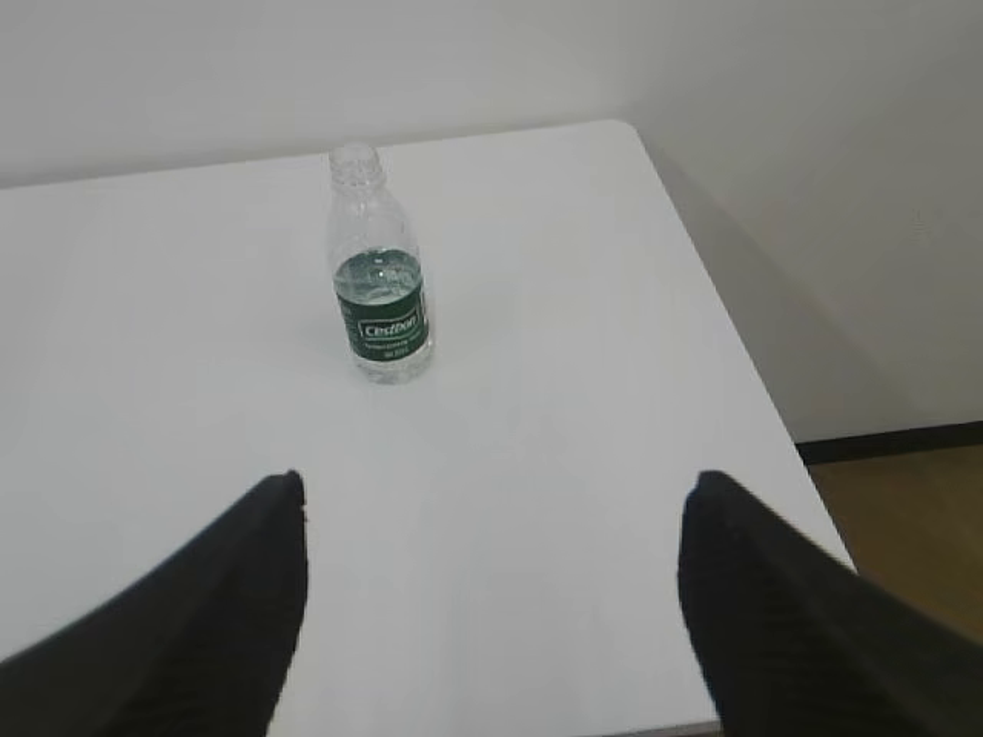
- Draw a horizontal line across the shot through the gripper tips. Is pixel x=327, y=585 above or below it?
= below
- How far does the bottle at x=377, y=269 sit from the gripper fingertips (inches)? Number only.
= 14.1
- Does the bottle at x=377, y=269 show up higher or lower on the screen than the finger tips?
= higher
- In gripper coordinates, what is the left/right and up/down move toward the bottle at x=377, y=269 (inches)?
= left: 2.4; down: 3.1
